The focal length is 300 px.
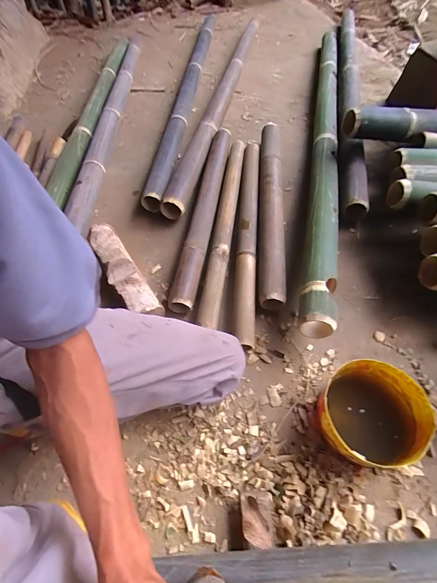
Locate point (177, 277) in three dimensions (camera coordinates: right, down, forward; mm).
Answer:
(-93, -31, 667)

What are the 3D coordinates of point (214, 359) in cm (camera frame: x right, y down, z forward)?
(-0.6, 11.4, 49.9)

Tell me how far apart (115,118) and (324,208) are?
88.5cm

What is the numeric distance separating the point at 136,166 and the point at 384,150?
29.83 inches

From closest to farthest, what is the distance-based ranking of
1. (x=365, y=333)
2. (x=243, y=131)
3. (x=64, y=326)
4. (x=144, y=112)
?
(x=64, y=326)
(x=365, y=333)
(x=243, y=131)
(x=144, y=112)

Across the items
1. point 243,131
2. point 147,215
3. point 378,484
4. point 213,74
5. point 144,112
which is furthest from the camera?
point 213,74

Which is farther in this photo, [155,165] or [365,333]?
[155,165]

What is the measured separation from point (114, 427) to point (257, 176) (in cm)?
77.4

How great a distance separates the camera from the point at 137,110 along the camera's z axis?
1264 mm

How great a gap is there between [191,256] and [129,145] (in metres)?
0.684

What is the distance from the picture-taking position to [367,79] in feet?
3.450

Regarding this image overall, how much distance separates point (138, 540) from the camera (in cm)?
27.5

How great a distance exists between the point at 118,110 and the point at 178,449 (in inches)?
46.57

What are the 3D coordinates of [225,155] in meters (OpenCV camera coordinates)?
(0.020, -0.410, 0.901)

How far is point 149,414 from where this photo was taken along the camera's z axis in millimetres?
571

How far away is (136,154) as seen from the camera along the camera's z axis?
1.047m

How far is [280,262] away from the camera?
2.151ft

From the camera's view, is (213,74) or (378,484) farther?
(213,74)

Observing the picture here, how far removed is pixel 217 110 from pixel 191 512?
126.0 cm

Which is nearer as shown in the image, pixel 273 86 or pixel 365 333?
pixel 365 333

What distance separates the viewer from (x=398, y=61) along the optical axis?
1209 millimetres

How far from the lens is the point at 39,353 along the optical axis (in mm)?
297

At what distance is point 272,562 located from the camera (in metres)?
0.378
